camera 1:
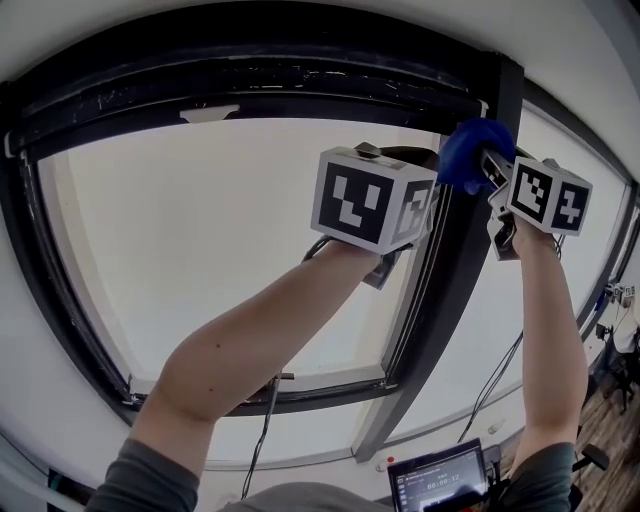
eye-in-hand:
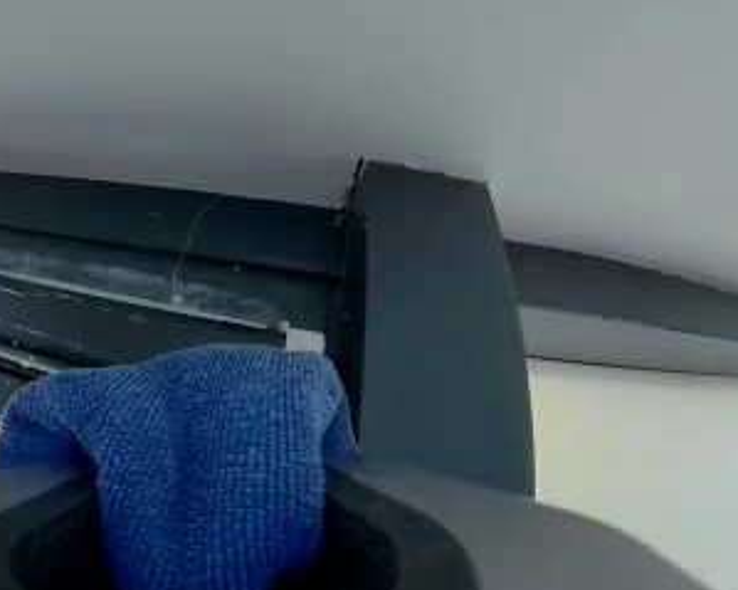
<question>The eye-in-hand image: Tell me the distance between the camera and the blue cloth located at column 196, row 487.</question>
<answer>64 millimetres</answer>
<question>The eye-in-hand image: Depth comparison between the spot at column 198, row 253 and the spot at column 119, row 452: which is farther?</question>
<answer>the spot at column 198, row 253</answer>
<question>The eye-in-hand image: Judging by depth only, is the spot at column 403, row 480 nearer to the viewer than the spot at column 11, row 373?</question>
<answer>yes</answer>
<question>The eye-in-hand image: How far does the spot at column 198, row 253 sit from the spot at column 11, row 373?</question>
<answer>124 millimetres</answer>
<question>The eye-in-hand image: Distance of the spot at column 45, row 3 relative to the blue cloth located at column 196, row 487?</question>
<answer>211 millimetres</answer>
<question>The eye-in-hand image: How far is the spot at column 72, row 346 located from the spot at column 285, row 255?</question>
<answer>126 millimetres</answer>
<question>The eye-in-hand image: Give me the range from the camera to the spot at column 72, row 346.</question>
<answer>125 millimetres</answer>
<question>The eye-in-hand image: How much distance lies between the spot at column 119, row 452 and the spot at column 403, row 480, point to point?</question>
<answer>59 millimetres</answer>
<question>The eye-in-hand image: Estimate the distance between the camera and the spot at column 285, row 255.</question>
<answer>214 millimetres</answer>
